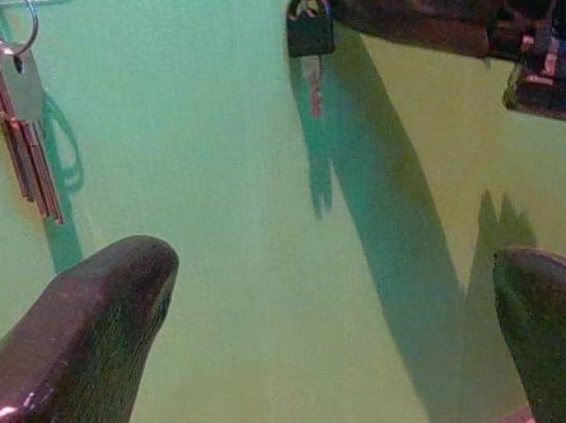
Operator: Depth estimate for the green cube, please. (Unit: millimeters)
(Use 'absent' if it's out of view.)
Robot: absent
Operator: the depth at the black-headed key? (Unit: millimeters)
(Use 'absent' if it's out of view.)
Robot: 174 mm
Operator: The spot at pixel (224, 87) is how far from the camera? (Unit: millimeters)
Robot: 178 mm
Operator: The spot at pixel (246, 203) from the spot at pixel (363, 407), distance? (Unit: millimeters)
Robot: 136 mm
